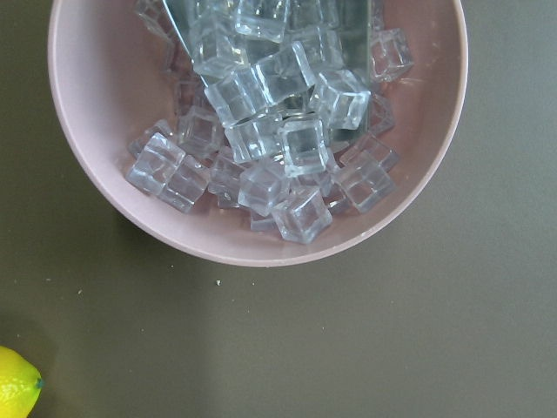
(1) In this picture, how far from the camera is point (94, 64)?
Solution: 21.3 centimeters
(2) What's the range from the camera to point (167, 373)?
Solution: 29.7 centimeters
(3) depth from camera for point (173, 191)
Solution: 22.9 centimeters
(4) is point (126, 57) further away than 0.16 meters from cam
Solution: Yes
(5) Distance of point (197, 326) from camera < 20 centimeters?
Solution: No
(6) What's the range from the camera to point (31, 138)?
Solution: 28.5 centimeters
